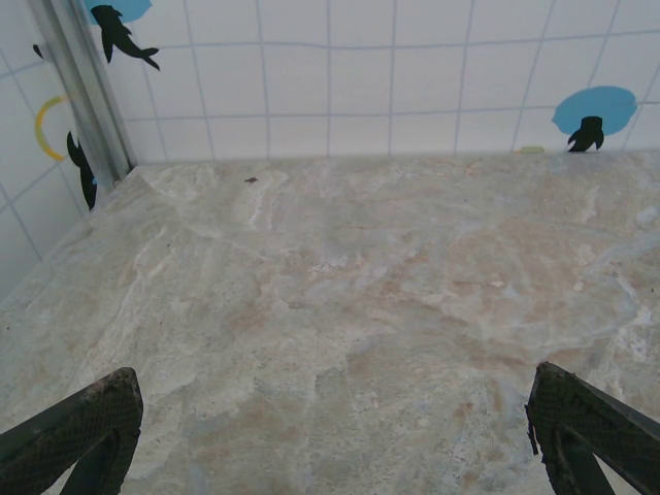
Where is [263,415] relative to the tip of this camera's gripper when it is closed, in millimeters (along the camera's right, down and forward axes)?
(-36, 55, 117)

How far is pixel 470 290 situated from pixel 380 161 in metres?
0.215

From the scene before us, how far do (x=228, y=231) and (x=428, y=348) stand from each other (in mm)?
198

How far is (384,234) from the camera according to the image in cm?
33.8

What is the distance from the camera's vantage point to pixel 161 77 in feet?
1.499

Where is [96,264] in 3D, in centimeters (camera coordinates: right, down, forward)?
(-18.8, 1.2, 32.4)

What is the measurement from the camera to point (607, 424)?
2.70 inches

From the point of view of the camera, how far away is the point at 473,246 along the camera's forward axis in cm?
31.9

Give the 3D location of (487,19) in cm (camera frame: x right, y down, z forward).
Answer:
(16.3, -23.6, 41.1)

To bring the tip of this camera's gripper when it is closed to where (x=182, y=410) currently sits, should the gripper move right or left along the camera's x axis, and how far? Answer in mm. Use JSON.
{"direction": "left", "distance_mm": 81}

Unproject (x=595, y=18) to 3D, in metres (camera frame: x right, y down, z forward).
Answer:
(0.271, -0.235, 0.406)

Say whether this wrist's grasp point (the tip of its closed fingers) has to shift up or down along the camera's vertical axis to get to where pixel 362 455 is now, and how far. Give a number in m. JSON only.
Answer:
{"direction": "down", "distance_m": 0.066}

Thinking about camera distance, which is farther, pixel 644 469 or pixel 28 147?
pixel 28 147

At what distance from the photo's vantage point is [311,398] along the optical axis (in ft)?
0.720

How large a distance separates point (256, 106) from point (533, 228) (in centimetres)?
32.7

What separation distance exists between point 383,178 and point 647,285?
236mm

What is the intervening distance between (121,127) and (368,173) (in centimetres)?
30.8

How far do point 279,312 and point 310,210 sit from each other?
12.9cm

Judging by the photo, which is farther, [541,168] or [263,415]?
[541,168]

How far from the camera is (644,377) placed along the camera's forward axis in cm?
21.8

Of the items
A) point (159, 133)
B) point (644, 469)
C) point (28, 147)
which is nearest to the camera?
point (644, 469)

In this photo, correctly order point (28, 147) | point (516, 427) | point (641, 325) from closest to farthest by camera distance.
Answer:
1. point (516, 427)
2. point (641, 325)
3. point (28, 147)

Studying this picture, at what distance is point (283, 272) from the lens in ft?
1.000

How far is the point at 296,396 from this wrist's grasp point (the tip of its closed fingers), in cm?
13.5

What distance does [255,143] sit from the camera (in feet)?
1.642

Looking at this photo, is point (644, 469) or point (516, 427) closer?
point (644, 469)

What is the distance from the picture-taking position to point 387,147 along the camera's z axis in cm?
49.8
